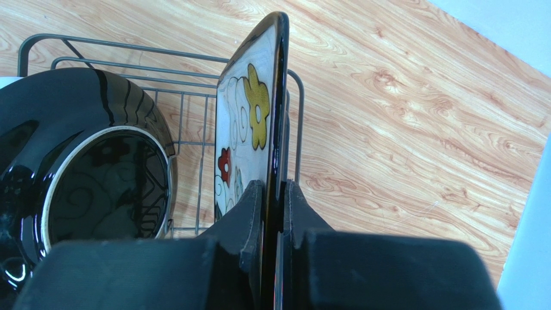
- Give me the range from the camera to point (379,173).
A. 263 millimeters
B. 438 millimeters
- B.
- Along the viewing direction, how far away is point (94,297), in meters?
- 0.030 meters.
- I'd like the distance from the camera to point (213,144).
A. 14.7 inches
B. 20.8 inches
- A.
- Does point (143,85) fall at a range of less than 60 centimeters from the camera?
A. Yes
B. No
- A.
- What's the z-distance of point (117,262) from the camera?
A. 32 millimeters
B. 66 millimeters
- A.
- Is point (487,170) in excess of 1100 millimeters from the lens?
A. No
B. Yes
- A.
